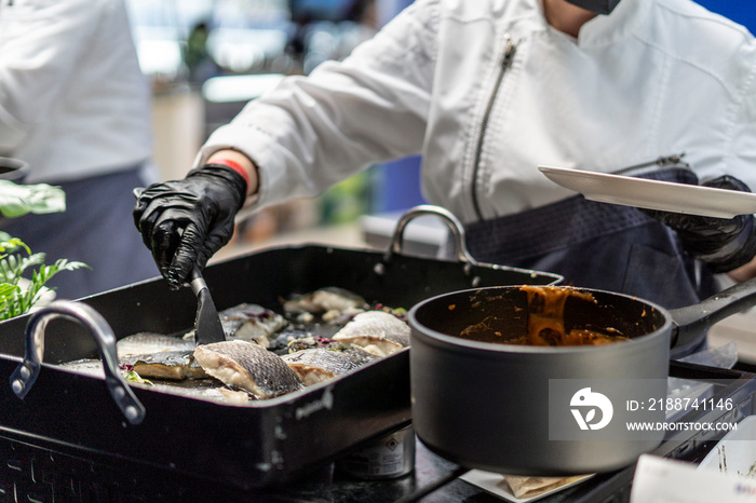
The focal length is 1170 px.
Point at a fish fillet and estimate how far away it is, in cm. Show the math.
Location: (247, 368)
Edge pixels: (194, 350), (301, 385)
Span in pixels = √((301 − 194)² + (385 − 350)²) = 113 px
Real span ≈ 10.6 cm
Depth = focal length × real span / span in pixels = 1170 × 10.6 / 113 = 109.8 cm
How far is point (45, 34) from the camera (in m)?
1.89
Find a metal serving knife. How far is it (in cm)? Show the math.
Location: (205, 312)
Edge pixels: (196, 267), (212, 342)
Span in pixels = √((212 − 196)² + (342 − 267)²) = 77 px
Real span ≈ 8.3 cm
Depth = focal length × real span / span in pixels = 1170 × 8.3 / 77 = 126.1 cm
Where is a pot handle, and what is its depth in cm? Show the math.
Location: (102, 341)
Edge pixels: (26, 324), (144, 407)
Span in pixels = √((144 − 26)² + (407 − 324)²) = 144 px
Real span ≈ 11.8 cm
Depth = focal length × real span / span in pixels = 1170 × 11.8 / 144 = 95.9 cm
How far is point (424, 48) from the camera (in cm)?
154.1
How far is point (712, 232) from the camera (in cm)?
128.5
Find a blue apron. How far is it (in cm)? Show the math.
Location: (599, 249)
Edge pixels: (466, 226), (712, 275)
Span in pixels = √((712 − 466)² + (275 − 226)²) = 251 px
Real span ≈ 30.7 cm
Depth = focal length × real span / span in pixels = 1170 × 30.7 / 251 = 143.1 cm
